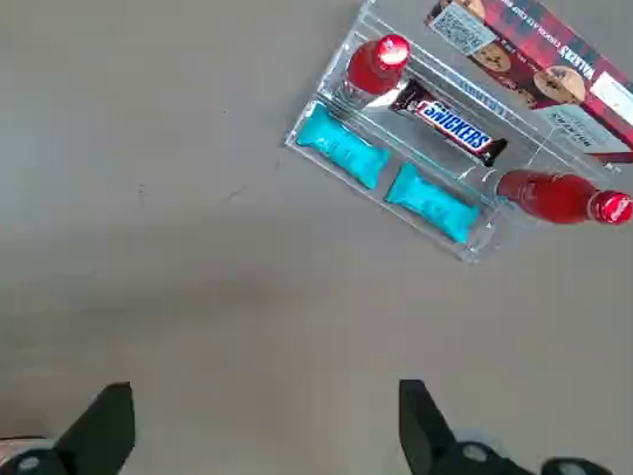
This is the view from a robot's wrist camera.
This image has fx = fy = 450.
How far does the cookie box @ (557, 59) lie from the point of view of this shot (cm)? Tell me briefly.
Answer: The cookie box @ (557, 59) is at a depth of 38.9 centimeters.
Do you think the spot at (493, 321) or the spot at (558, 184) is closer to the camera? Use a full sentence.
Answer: From the camera's viewpoint, the closer of the spot at (493, 321) and the spot at (558, 184) is the spot at (558, 184).
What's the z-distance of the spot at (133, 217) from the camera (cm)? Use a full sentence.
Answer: The distance from the camera to the spot at (133, 217) is 63.1 centimeters.
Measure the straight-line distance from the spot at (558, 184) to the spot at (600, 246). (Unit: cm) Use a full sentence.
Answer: As the crow flies, the spot at (558, 184) to the spot at (600, 246) is 28.5 centimeters.
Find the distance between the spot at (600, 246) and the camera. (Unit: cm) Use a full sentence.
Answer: The range from the camera to the spot at (600, 246) is 67.0 centimeters.
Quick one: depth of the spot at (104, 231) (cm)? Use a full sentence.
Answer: The spot at (104, 231) appears at a camera distance of 63.3 centimeters.
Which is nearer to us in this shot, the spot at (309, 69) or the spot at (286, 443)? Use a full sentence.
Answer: The nearer to the camera, of the spot at (309, 69) and the spot at (286, 443), is the spot at (309, 69).
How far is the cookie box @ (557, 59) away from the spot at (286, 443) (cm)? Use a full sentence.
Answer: The distance of the cookie box @ (557, 59) from the spot at (286, 443) is about 62.6 centimeters.
